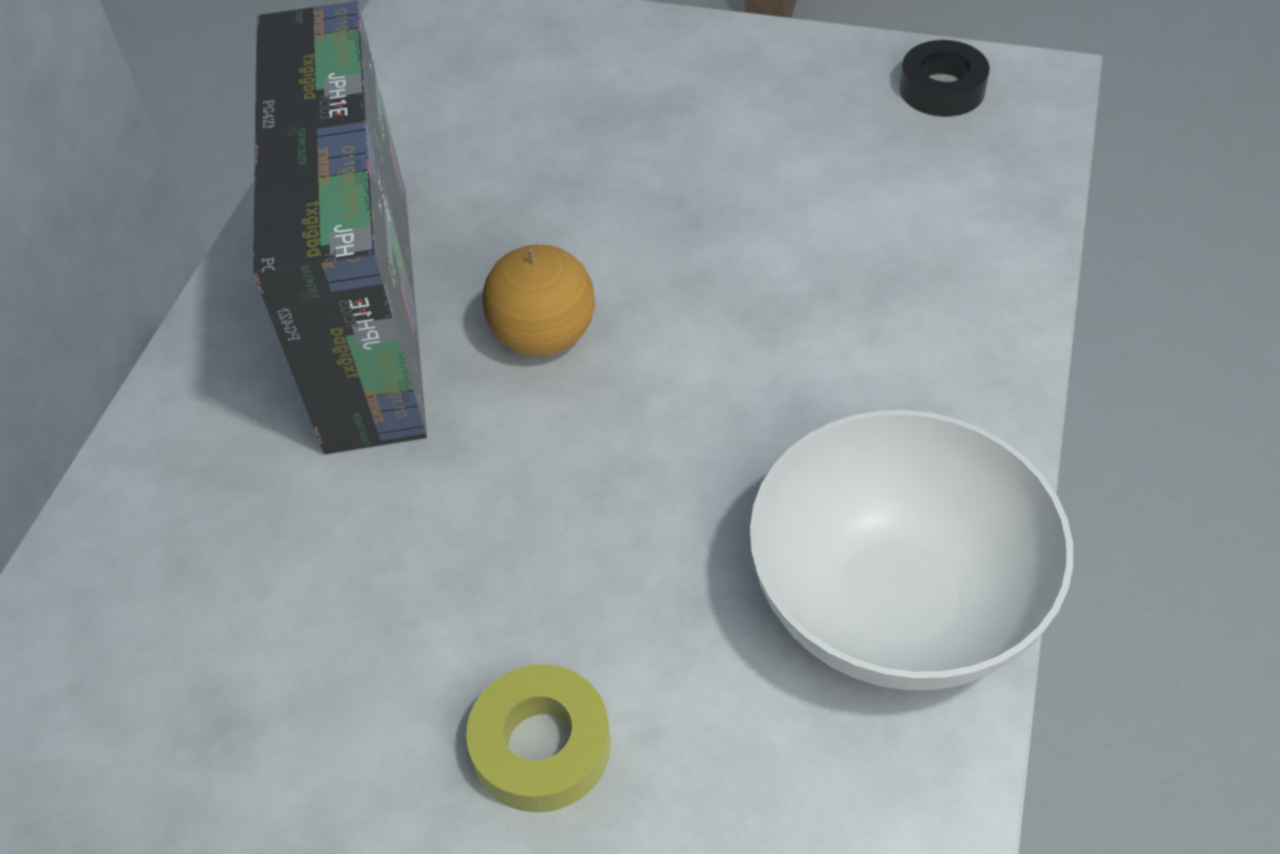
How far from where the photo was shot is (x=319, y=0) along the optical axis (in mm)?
2201

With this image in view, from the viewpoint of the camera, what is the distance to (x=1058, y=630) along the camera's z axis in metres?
1.437

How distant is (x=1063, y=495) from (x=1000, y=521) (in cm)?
91.5

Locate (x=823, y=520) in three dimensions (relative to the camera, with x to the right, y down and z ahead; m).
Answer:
(0.094, 0.048, 0.694)

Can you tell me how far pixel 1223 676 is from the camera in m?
1.395

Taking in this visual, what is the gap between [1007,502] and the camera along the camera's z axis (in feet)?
2.212

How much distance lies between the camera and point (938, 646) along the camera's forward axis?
2.153ft

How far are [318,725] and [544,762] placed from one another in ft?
0.386

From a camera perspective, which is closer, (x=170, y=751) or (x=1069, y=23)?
(x=170, y=751)

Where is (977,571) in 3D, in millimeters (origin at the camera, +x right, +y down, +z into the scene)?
(169, 72, 680)

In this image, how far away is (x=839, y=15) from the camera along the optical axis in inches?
82.93

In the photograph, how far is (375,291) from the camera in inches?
26.05

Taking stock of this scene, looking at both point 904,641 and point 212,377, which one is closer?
point 904,641

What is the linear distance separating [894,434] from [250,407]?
0.362 meters

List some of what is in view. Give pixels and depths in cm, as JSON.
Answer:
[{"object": "box", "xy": [334, 229], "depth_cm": 65.4}, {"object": "bowl", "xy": [910, 549], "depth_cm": 69.2}]

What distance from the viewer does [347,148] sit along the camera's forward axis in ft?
2.263

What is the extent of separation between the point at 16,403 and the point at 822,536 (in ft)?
2.530

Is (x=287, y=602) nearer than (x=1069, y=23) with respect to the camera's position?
Yes
